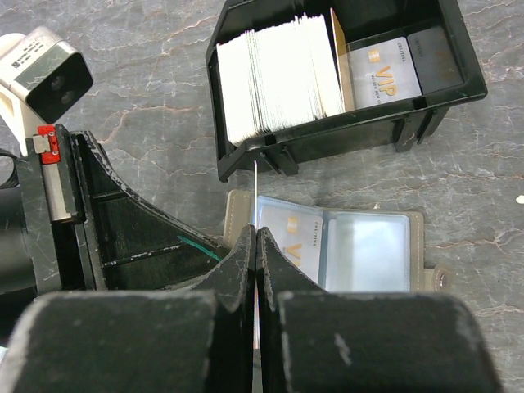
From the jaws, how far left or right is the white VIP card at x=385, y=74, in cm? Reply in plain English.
The lateral move that lines the hand up with the white VIP card at x=385, y=74 is 10.7 cm right.
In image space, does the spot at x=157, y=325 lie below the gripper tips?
Yes.
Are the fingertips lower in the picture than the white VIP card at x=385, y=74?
Yes.
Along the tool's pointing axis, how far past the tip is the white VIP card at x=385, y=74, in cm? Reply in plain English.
The forward offset of the white VIP card at x=385, y=74 from the gripper's fingertips along the gripper's axis is 16.4 cm.
